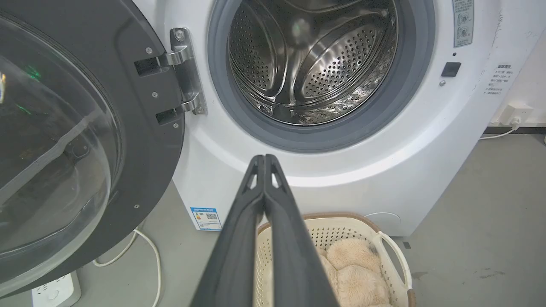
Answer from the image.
If I drew a straight line from the spot at pixel (103, 62) to the spot at pixel (445, 289), how long would it be?
A: 1539 millimeters
B: 425 millimeters
C: 223 millimeters
D: 809 millimeters
Answer: D: 809 millimeters
The spot at pixel (418, 36) and the spot at pixel (35, 63): distance?
A: 252 millimeters
B: 137 millimeters
C: 463 millimeters
Answer: C: 463 millimeters
At what distance from the camera does the spot at pixel (390, 137) appear?
A: 80 millimeters
B: 389 millimeters
C: 230 millimeters
D: 135 millimeters
Answer: B: 389 millimeters
Less than 110 millimeters between the lens and the spot at pixel (103, 62)?
A: No
B: Yes
Answer: A: No
How far would I have to move to get from the spot at pixel (390, 137) to the spot at pixel (336, 36) in a straight line?
A: 396 millimeters
B: 638 millimeters
Answer: A: 396 millimeters
For the spot at pixel (418, 36) and the spot at pixel (445, 289), whose distance to the camera is larger?
A: the spot at pixel (418, 36)
B: the spot at pixel (445, 289)
Answer: B: the spot at pixel (445, 289)
Estimate the distance between the camera and the spot at pixel (414, 226).
A: 529 millimeters
B: 1070 millimeters
Answer: A: 529 millimeters
